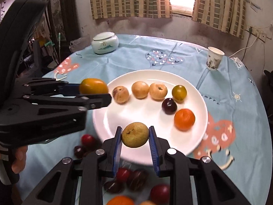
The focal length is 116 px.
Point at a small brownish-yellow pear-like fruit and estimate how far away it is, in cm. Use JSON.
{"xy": [135, 134], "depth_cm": 10.2}
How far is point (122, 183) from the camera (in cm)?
16.1
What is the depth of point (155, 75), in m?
0.33
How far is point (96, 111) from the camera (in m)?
0.24
